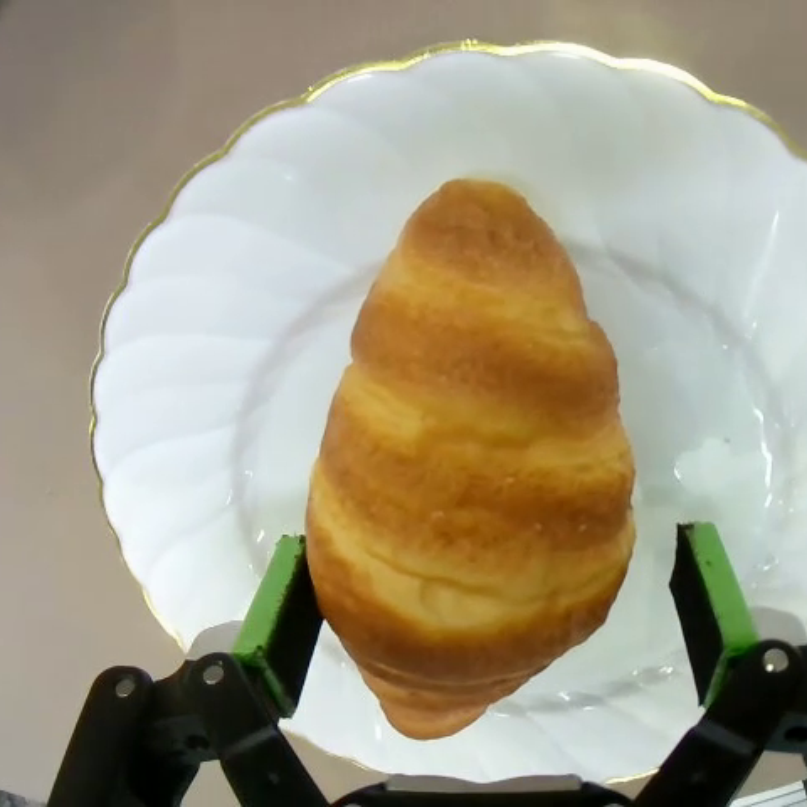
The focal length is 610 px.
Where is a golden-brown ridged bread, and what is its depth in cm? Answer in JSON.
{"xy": [469, 516], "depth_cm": 10.1}
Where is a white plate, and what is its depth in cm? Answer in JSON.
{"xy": [745, 298], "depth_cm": 11.5}
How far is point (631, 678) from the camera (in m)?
0.168
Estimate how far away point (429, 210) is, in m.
0.098
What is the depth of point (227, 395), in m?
0.132
